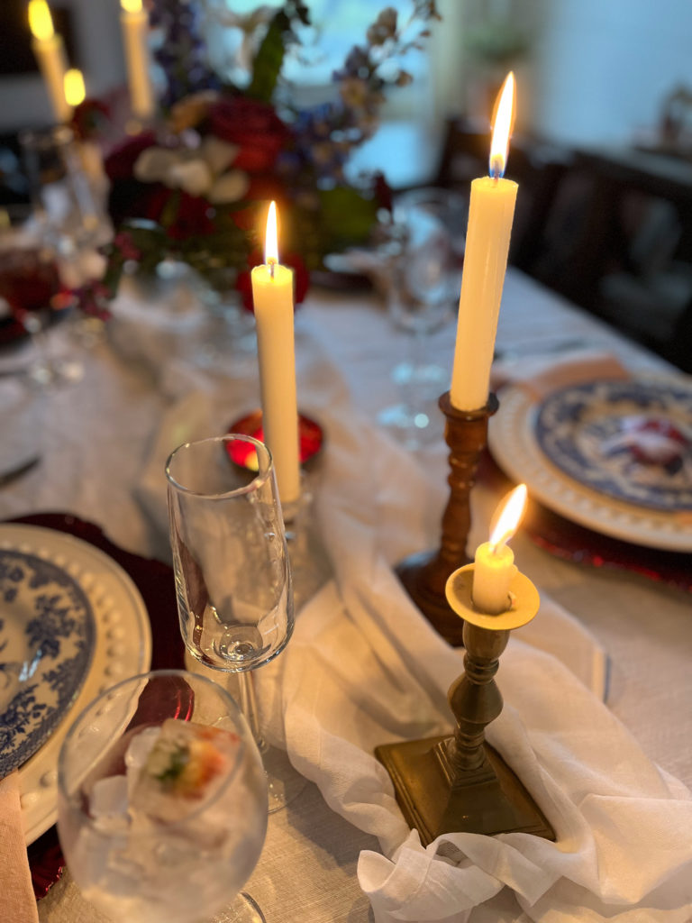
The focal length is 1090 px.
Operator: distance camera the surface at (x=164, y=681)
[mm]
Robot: I'd estimate 489 millimeters.
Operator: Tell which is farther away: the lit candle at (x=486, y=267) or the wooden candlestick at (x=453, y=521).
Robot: The farther one is the wooden candlestick.
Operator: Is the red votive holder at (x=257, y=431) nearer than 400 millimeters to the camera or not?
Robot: no
